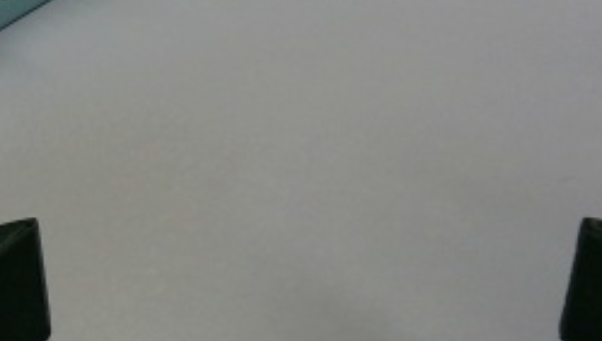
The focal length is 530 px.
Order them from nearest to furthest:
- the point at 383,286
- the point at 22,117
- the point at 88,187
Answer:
1. the point at 383,286
2. the point at 88,187
3. the point at 22,117

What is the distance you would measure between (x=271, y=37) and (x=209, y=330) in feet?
0.620

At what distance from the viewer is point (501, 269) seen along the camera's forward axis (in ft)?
0.596

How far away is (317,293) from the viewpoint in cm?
18.5

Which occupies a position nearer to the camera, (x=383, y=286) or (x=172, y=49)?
(x=383, y=286)

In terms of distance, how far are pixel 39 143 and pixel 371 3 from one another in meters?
0.206

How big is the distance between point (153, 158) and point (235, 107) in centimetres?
5.0

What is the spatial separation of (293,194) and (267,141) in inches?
1.50

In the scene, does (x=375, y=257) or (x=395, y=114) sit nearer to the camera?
(x=375, y=257)

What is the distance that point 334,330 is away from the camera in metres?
0.174

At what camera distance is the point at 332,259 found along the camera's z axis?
19.5cm

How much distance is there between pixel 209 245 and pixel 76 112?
140 millimetres

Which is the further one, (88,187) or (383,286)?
(88,187)

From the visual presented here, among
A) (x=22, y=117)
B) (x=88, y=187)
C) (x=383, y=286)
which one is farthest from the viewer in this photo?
(x=22, y=117)

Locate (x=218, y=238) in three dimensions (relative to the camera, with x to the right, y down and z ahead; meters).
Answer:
(-0.034, 0.028, 0.211)

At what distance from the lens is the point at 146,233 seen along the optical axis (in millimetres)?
219

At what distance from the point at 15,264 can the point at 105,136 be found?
0.676ft

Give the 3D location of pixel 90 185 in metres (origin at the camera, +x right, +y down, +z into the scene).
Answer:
(-0.102, 0.007, 0.247)

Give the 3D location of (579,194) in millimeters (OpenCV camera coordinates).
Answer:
(100, 9, 199)

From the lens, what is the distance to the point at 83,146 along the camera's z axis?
26.9 centimetres

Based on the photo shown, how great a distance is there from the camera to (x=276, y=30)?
1.045 feet

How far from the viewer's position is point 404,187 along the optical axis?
215 mm

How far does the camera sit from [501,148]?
22.1 centimetres
